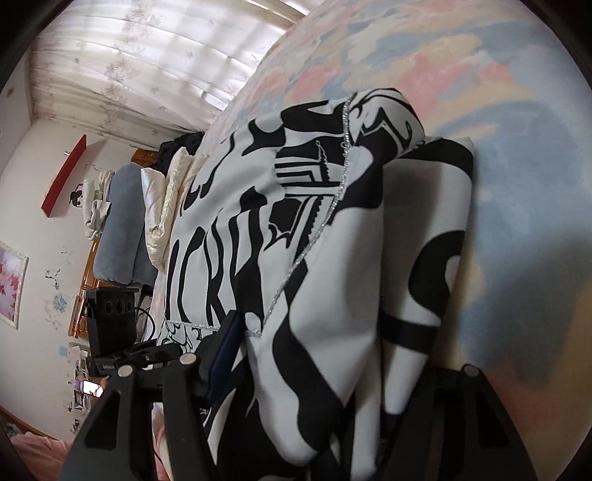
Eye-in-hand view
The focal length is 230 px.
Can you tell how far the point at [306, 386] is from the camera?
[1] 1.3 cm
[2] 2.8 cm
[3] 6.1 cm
3
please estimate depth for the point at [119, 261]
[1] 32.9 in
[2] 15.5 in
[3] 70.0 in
1
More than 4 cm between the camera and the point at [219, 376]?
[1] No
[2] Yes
2
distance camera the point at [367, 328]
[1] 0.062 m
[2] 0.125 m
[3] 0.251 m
1
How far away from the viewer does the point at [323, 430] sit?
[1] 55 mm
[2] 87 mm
1
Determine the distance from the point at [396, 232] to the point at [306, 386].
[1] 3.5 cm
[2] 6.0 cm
2
